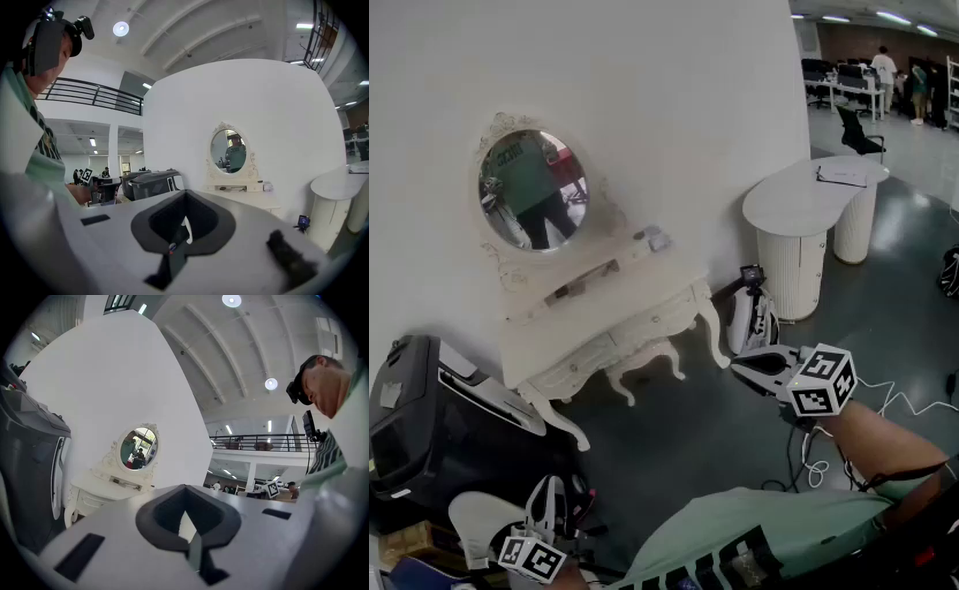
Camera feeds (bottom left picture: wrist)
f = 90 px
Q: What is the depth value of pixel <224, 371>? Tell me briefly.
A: Maybe 3.8m.
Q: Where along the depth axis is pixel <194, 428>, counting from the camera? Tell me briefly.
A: Approximately 1.8m.
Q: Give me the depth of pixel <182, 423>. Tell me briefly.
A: Roughly 1.5m from the viewpoint.
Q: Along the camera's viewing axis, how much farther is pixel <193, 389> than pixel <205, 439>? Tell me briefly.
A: Pixel <193, 389> is 3.2m farther back.
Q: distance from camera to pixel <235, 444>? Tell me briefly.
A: 4.1m, roughly.
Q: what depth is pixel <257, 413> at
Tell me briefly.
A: Roughly 4.3m from the viewpoint.
